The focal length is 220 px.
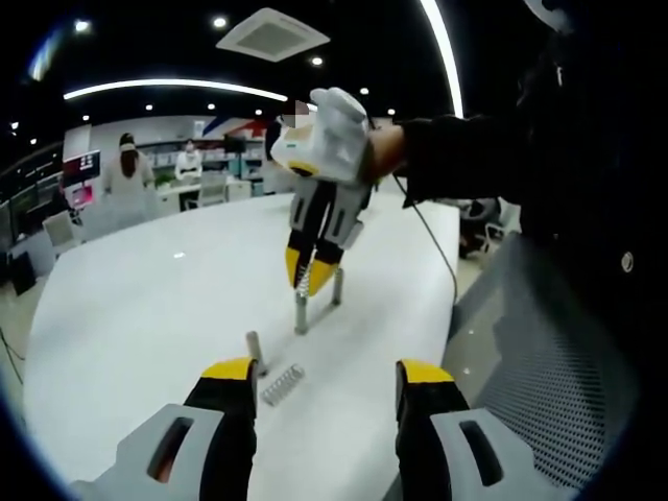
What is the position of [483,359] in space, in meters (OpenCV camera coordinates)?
(0.176, 0.118, 0.194)

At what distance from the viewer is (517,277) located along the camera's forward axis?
21.5cm

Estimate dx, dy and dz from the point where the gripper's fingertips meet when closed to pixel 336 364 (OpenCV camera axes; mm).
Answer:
(1, 63, 116)

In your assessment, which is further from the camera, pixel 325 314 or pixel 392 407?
pixel 325 314

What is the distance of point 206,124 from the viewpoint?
354.3 cm

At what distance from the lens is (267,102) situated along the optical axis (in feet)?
13.099

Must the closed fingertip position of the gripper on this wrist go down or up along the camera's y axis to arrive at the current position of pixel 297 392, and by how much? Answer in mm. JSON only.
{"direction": "down", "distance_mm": 77}

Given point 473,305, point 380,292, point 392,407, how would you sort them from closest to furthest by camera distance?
point 392,407, point 473,305, point 380,292

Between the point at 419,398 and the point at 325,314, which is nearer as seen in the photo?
the point at 419,398

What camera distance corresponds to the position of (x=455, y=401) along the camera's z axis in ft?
0.208

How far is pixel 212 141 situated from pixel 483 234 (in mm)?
5314

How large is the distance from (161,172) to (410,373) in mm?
4579

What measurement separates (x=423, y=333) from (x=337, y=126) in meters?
0.278

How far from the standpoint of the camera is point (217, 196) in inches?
104.59

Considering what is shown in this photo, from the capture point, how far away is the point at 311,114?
156 mm

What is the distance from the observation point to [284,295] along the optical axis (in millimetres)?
352

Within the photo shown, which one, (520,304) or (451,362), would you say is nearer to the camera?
(520,304)

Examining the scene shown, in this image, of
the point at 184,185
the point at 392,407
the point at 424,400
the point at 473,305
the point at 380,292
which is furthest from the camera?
the point at 184,185

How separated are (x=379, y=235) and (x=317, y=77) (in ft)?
13.394

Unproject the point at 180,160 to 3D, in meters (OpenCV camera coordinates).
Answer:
(-2.512, -1.612, 2.747)

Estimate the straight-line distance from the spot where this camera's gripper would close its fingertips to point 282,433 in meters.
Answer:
0.111

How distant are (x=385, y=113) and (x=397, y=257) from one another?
15.908 feet

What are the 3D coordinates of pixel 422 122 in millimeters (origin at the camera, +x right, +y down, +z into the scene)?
(103, -157, 206)

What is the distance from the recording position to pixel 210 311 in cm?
29.3

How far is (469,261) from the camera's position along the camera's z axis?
2.590 meters

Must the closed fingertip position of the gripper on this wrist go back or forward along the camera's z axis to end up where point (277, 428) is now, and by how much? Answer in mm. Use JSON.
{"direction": "forward", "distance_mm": 35}

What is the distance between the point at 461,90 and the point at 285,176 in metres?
3.553
